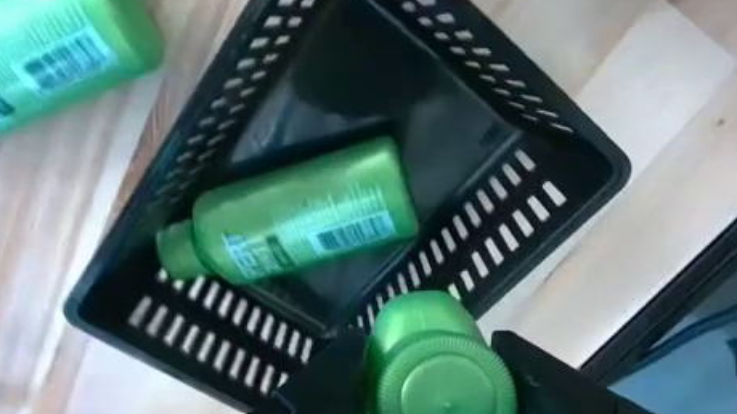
**Which side of the green bottle at (302, 215) needs a block so the green tube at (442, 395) can't slide sideways into it, right or left, from the camera's view?**
right

**A curtain drawn sideways across the camera's view hides the green tube sooner than the green bottle at (302, 215). Was it drawn from the left or right?**
right

**In 'the green tube is ___ the camera than the green bottle at (302, 215)', which phrase, closer to or farther from, would make the sentence wrong?**
farther from

**Rejecting the object shown higher in the frame, which of the green tube or the green bottle at (302, 215) would be chosen?**
the green tube

**Cropping slivers off the image's upper edge, which object is lost sooner, the green bottle at (302, 215) or the green tube?**
the green bottle

